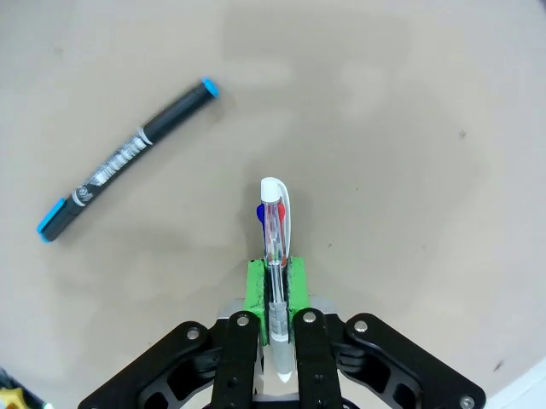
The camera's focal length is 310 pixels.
The z-distance from the camera to the silver-white pen at (273, 231) is 13 cm.
Looking at point (139, 31) and point (441, 161), what sits nearer the lens is point (139, 31).
The z-distance from the camera to the blue-and-black pen at (129, 157) is 13 cm.
For point (413, 160) versus point (124, 289), the deeper object is point (124, 289).
Measured from the camera, point (55, 31) is 10 cm away.
